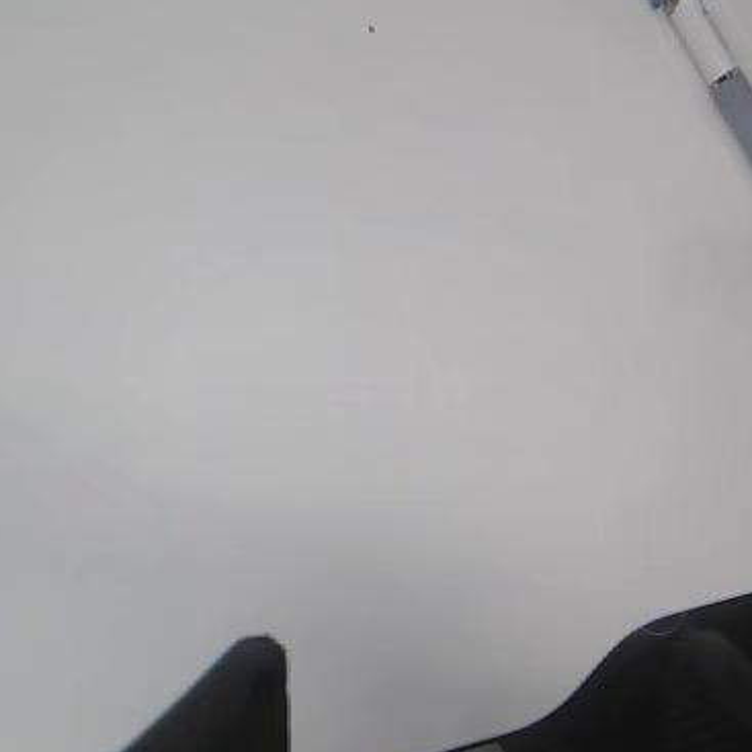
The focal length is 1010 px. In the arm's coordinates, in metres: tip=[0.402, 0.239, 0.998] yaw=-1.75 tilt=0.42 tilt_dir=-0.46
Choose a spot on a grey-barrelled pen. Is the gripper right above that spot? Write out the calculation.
Grey-barrelled pen: pixel (712, 60)
Spot straight below the gripper: (388, 554)
Error right in the picture: about 0.114 m
Error up in the picture: about 0.177 m
Picture right, in the arm's axes = (cos(yaw), sin(yaw)) = (cos(-1.75), sin(-1.75)) = (-0.178, -0.984)
Picture up, in the arm's axes = (-sin(yaw), cos(yaw)) = (0.984, -0.178)
Move = error right * picture right + error up * picture up = 0.114 * (-0.178, -0.984) + 0.177 * (0.984, -0.178) = (0.154, -0.144) m
Target = tip + move = (0.402, 0.239) + (0.154, -0.144) = (0.556, 0.095) m
Distance to move = sqrt(0.154^2 + (-0.144)^2) = 0.211 m
Lined up (within 0.02 m)? 0.211 >= 0.02, so no
